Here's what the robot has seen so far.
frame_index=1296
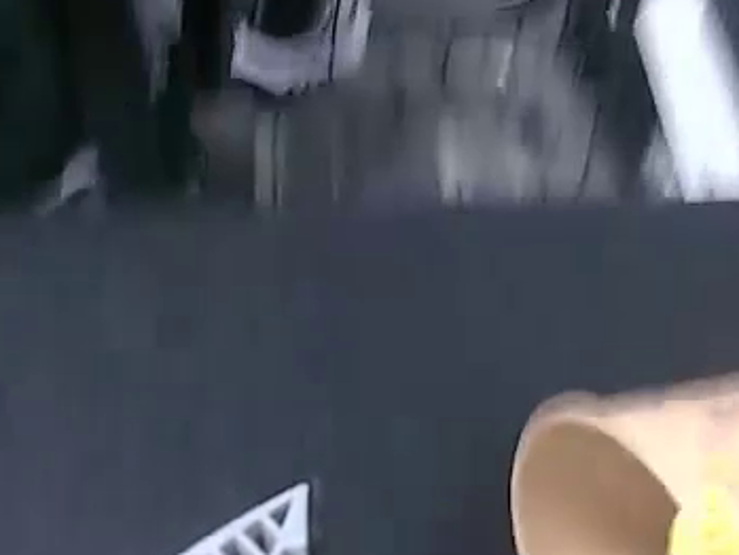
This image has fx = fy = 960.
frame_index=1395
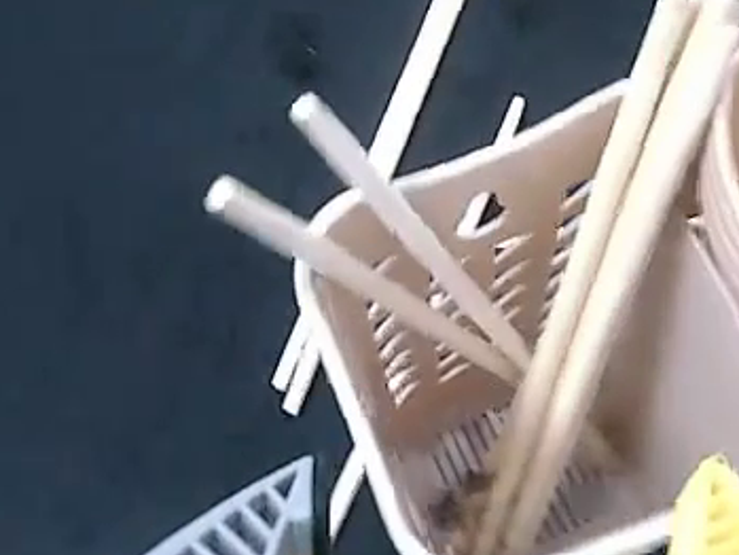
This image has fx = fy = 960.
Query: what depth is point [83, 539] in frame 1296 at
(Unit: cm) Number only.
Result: 21.2
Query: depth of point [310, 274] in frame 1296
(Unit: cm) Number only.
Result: 25.0
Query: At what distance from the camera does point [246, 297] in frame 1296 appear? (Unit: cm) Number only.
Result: 24.5
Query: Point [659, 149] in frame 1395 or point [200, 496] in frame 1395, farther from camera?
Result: point [200, 496] in frame 1395
